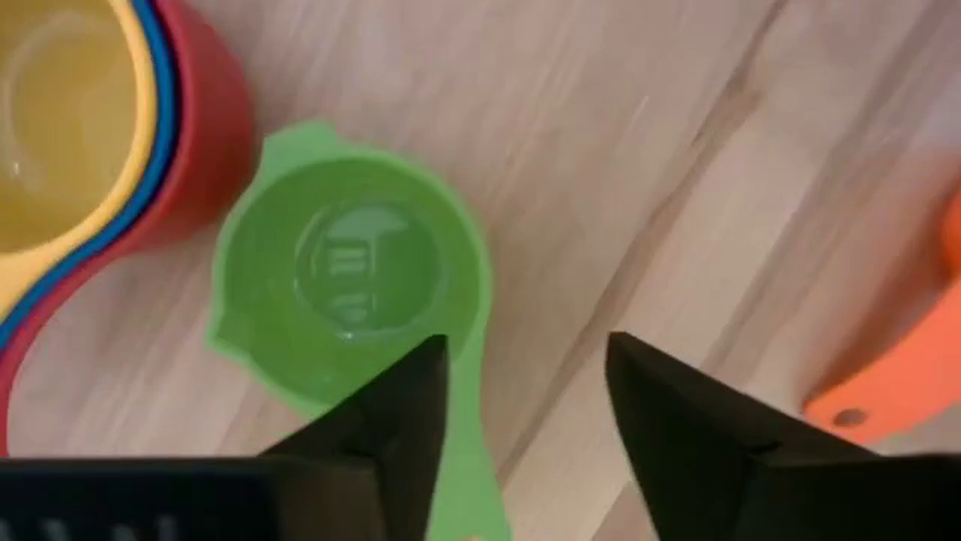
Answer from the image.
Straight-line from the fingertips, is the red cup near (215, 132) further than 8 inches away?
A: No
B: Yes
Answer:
A
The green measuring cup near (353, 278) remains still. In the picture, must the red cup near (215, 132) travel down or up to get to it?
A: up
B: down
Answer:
B
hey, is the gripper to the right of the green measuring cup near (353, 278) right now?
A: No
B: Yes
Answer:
B
